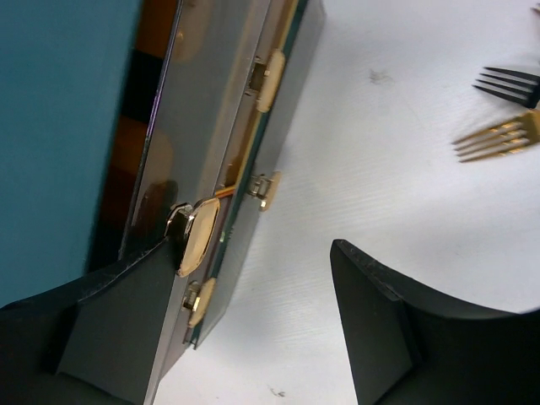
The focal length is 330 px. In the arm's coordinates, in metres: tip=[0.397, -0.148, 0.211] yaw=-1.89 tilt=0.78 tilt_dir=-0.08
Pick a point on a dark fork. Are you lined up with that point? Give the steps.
Dark fork: at (524, 92)
Going straight down, the gripper lands at: (306, 201)
Offset right in the image: about 0.175 m
Offset up in the image: about 0.094 m
Image right, in the arm's axes = (cos(yaw), sin(yaw)) = (cos(-1.89), sin(-1.89)) = (-0.314, -0.949)
Image up, in the arm's axes = (-sin(yaw), cos(yaw)) = (0.949, -0.314)
Move = offset right * image right + offset up * image up = 0.175 * (-0.314, -0.949) + 0.094 * (0.949, -0.314) = (0.034, -0.196) m
Target = tip + move = (0.397, -0.148) + (0.034, -0.196) = (0.431, -0.344) m
Distance to move = sqrt(0.034^2 + (-0.196)^2) = 0.199 m
Lined up (within 0.02 m)? 0.199 >= 0.02, so no
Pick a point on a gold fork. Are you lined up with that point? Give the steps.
Gold fork: at (509, 137)
Going straight down, the gripper lands at: (306, 201)
Offset right in the image: about 0.169 m
Offset up in the image: about 0.059 m
Image right, in the arm's axes = (cos(yaw), sin(yaw)) = (cos(-1.89), sin(-1.89)) = (-0.314, -0.949)
Image up, in the arm's axes = (-sin(yaw), cos(yaw)) = (0.949, -0.314)
Move = offset right * image right + offset up * image up = 0.169 * (-0.314, -0.949) + 0.059 * (0.949, -0.314) = (0.003, -0.179) m
Target = tip + move = (0.397, -0.148) + (0.003, -0.179) = (0.400, -0.327) m
Distance to move = sqrt(0.003^2 + (-0.179)^2) = 0.179 m
Lined up (within 0.02 m)? 0.179 >= 0.02, so no
